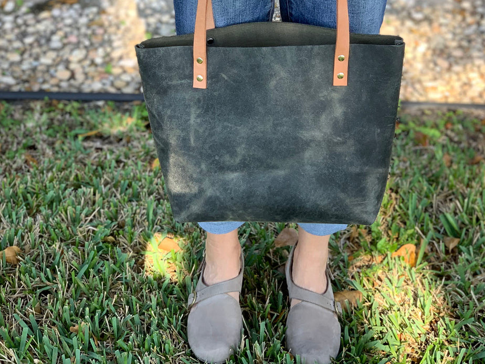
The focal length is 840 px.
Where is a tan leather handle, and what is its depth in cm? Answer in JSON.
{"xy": [208, 8], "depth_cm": 131.3}
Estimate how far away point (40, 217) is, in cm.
172.5
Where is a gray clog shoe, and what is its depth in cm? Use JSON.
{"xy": [312, 322], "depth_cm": 149.8}
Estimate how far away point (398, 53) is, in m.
1.280
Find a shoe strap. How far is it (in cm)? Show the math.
Pixel: (308, 293)
Edges: (285, 270), (340, 313)
Size in the image = √((340 − 285)² + (313 − 270)²) = 70 px
True size ≈ 12.7 cm
Depth = focal length × true size / size in the image = 840 × 12.7 / 70 = 152.4 cm
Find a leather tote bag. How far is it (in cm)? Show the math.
Pixel: (272, 114)
Edges: (140, 76), (390, 143)
Size in the image = √((390 − 140)² + (143 − 76)²) = 259 px
True size ≈ 40.3 cm
Depth = focal length × true size / size in the image = 840 × 40.3 / 259 = 130.7 cm
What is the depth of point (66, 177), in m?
1.878
